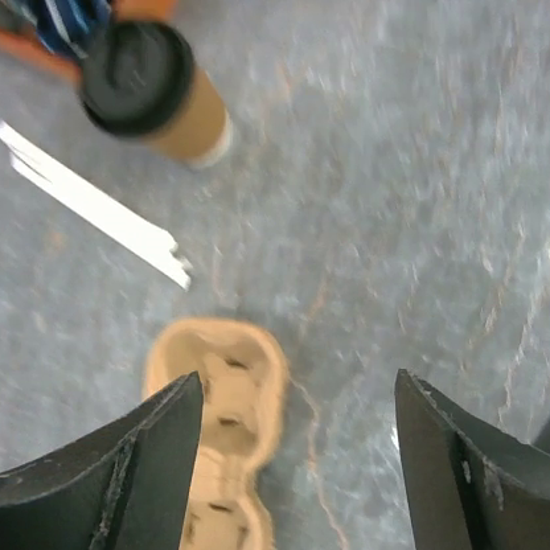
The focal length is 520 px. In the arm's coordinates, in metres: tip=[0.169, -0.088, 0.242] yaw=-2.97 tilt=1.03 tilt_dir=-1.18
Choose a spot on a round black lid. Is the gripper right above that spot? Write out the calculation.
Round black lid: pixel (138, 69)
Where the gripper would land: (412, 379)
Gap right in the picture ≈ -0.160 m
Gap up in the picture ≈ 0.207 m
Picture right, in the arm's axes = (cos(yaw), sin(yaw)) = (cos(-2.97), sin(-2.97)) = (-0.985, -0.171)
Picture up, in the arm's axes = (-sin(yaw), cos(yaw)) = (0.171, -0.985)
Move = gap right * picture right + gap up * picture up = -0.160 * (-0.985, -0.171) + 0.207 * (0.171, -0.985) = (0.193, -0.177) m
Goal = tip + move = (0.169, -0.088) + (0.193, -0.177) = (0.362, -0.265) m
Distance to move = sqrt(0.193^2 + (-0.177)^2) = 0.262 m
Lined up (within 0.02 m)? 0.262 >= 0.02, so no
